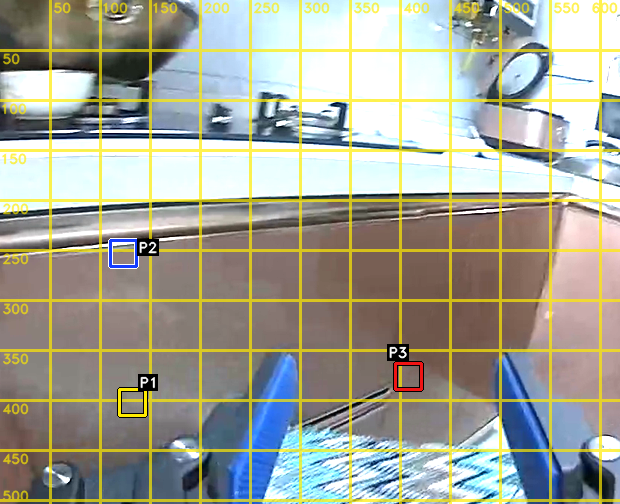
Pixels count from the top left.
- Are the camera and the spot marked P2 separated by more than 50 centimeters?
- nope
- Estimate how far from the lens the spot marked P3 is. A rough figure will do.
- 79 centimeters
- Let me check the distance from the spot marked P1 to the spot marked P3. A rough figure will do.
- 51 centimeters
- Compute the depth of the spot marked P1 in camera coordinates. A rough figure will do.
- 45 centimeters
